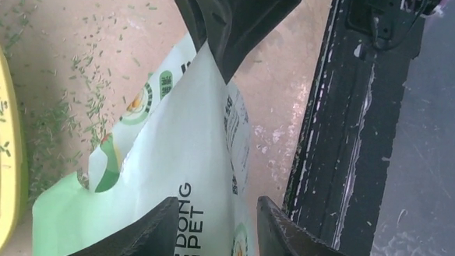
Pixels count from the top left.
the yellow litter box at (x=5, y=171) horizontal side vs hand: left
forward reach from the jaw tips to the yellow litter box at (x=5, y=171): 3.0 in
